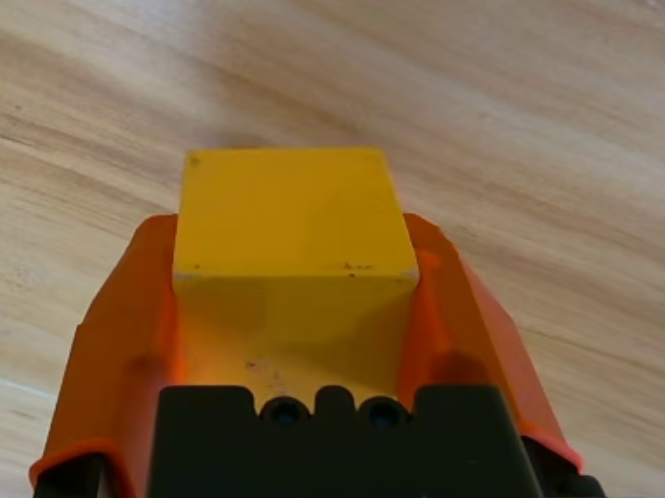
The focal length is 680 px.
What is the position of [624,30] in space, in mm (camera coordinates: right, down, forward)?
(70, -53, 167)

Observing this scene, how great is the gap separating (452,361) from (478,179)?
0.095m

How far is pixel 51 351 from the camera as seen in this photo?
8.79 inches

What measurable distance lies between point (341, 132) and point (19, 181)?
91 millimetres

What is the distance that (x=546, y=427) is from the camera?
97 mm

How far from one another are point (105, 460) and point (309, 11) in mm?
113

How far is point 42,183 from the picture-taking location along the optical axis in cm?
18.4

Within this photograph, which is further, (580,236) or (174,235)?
(580,236)

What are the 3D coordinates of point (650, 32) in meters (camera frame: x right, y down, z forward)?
(0.076, -0.052, 0.168)

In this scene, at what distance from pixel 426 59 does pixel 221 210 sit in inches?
2.82

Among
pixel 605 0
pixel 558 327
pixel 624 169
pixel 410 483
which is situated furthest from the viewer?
pixel 558 327

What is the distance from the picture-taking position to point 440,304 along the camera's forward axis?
115 mm

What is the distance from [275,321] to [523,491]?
6.1 cm

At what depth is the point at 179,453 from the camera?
0.246 feet

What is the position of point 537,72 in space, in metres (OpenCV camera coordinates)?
(0.051, -0.044, 0.172)

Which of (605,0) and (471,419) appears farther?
(605,0)

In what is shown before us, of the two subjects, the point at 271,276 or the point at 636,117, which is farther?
the point at 636,117

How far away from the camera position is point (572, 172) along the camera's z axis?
0.626ft

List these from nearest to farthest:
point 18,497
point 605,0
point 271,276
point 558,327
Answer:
point 271,276
point 605,0
point 558,327
point 18,497

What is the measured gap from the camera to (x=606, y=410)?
24.9 centimetres

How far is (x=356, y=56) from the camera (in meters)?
0.167

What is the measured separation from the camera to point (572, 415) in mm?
251

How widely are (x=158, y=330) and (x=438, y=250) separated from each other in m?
0.054
